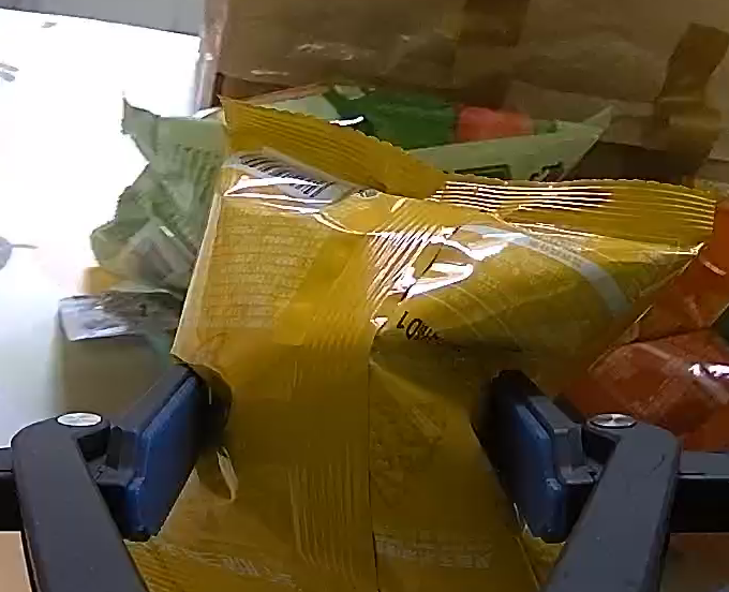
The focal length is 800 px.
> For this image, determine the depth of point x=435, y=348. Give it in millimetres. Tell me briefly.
Looking through the camera, point x=435, y=348 is about 124 millimetres away.
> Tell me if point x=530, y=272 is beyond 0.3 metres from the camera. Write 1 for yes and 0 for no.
0
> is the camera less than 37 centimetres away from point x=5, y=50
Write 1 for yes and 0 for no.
0
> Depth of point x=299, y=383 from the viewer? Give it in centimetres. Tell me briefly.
The distance between the lens and point x=299, y=383 is 12.5 centimetres.
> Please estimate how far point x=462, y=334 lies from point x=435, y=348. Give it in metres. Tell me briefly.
Measured in 3D, the distance from point x=462, y=334 to point x=435, y=348 is 0.005 metres.
